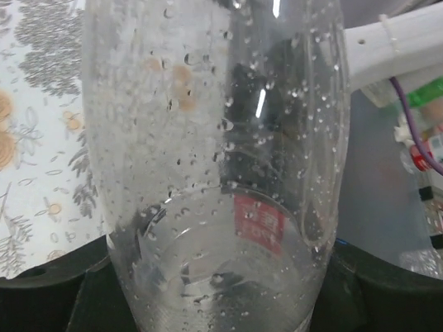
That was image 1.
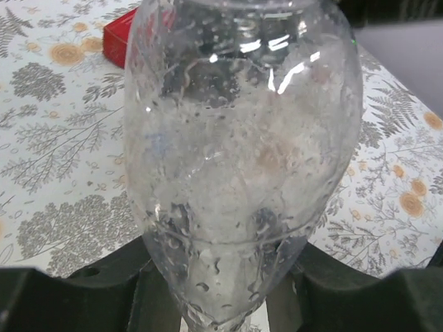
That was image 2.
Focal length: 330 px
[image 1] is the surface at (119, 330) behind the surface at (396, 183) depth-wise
No.
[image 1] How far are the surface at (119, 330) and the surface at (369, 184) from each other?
583 millimetres.
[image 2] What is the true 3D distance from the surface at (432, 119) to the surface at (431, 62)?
115 millimetres.
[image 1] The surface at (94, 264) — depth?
83 millimetres.
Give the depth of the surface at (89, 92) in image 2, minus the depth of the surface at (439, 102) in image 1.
-359 millimetres.
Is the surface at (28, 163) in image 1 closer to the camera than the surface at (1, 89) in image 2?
Yes.
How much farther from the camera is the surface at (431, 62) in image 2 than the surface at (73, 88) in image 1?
277 millimetres.
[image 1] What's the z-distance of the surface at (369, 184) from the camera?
589 millimetres.
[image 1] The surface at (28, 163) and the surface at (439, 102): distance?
865 millimetres.
